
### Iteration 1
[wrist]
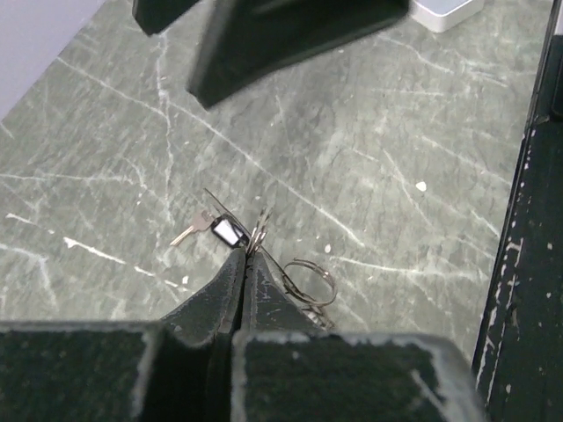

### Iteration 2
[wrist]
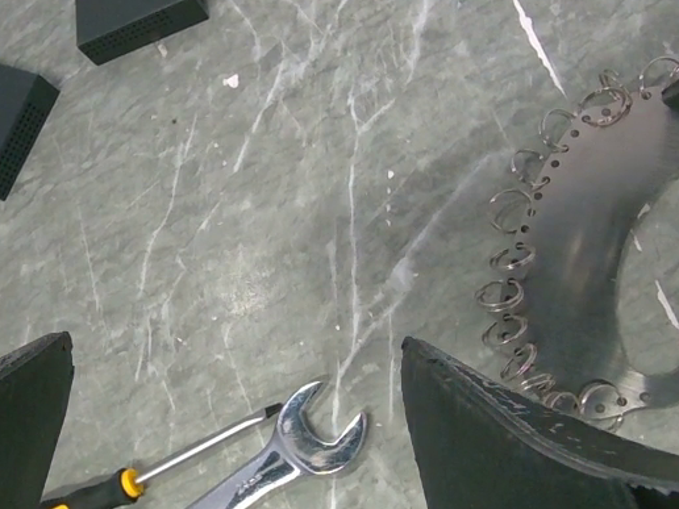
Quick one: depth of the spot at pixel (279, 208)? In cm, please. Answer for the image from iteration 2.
35.6
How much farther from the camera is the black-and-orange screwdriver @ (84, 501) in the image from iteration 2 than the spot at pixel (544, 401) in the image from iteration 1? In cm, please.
4.7
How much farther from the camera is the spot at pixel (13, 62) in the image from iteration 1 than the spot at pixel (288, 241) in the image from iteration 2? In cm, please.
23.6
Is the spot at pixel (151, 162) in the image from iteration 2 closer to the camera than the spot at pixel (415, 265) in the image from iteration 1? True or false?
False.
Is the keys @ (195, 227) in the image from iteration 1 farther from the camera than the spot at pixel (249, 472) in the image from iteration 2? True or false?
True.
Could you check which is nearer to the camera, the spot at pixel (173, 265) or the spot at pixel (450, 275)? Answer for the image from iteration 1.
spot at pixel (450, 275)
